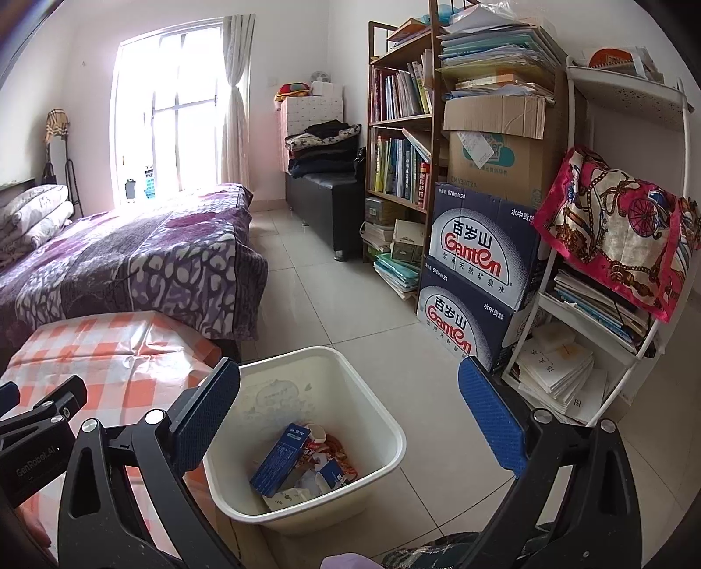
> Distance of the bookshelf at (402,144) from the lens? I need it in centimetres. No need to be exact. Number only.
92
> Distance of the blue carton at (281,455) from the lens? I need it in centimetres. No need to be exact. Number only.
38
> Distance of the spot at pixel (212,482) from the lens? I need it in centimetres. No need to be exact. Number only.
19
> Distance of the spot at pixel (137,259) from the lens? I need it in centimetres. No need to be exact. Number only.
49
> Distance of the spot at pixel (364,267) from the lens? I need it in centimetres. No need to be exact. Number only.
129
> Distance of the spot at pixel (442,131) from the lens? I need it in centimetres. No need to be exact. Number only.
67
